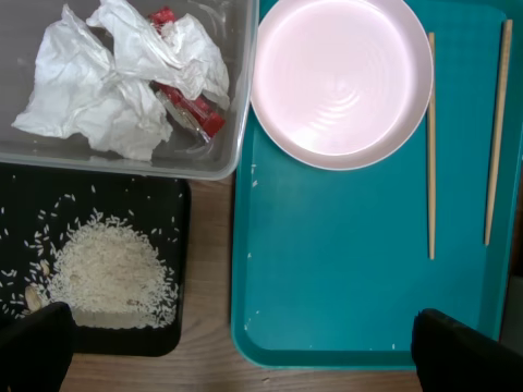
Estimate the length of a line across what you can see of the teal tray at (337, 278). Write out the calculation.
Actual size ≈ 30.5 cm
Edge pixels: (236, 176), (517, 189)
Apparent size = √((517 − 236)² + (189 − 176)²) = 281 px
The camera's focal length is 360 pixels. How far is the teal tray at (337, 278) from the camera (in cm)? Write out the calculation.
Distance from the camera = focal length × actual size ÷ apparent size = 360 × 30.5 ÷ 281 = 39.1 cm
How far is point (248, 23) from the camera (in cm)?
25.8
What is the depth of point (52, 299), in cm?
37.2
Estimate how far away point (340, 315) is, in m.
0.398
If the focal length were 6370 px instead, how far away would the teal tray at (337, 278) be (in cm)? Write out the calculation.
Distance from the camera = focal length × actual size ÷ apparent size = 6370 × 30.5 ÷ 281 = 691.4 cm
